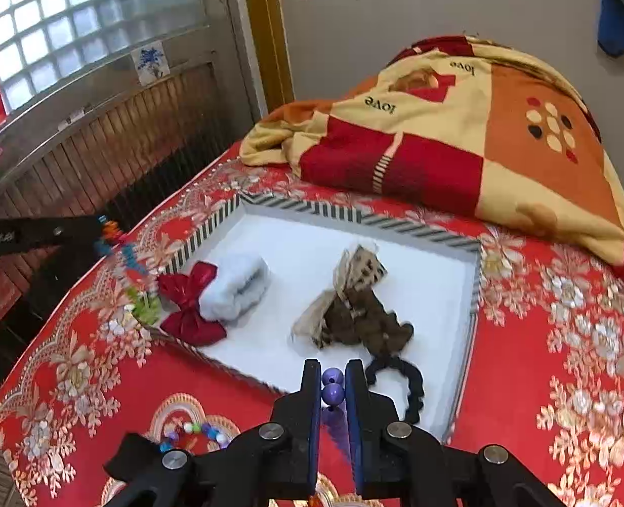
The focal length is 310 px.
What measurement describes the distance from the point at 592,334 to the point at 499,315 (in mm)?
131

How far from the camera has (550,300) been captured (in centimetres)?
28.0

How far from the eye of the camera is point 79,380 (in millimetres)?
279

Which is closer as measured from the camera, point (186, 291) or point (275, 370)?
point (275, 370)

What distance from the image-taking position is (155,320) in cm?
31.4

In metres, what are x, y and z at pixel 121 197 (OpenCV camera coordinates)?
(-0.395, -0.127, 0.557)

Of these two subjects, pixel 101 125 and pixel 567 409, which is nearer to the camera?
pixel 567 409

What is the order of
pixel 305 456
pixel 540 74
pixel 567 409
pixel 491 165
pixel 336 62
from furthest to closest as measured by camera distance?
pixel 336 62 → pixel 540 74 → pixel 491 165 → pixel 567 409 → pixel 305 456

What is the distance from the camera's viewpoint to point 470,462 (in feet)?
0.183

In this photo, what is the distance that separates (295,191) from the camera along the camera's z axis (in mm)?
482

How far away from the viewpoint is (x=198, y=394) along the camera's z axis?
0.849ft

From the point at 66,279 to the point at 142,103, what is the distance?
0.379m

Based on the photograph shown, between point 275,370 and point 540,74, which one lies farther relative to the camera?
point 540,74

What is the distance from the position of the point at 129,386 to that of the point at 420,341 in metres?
0.304

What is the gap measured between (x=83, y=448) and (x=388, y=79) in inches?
30.42

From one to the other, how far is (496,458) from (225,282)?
0.271 meters

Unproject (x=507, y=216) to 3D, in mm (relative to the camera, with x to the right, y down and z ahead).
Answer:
(253, -56, 349)

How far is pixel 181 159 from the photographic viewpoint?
0.666 metres

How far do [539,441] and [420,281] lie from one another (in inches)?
8.19

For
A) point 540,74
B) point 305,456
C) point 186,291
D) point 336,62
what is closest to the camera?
point 305,456

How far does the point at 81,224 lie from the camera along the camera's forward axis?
16.6cm

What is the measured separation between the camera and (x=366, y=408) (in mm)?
80

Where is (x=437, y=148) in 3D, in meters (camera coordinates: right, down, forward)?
(0.178, -0.158, 0.411)
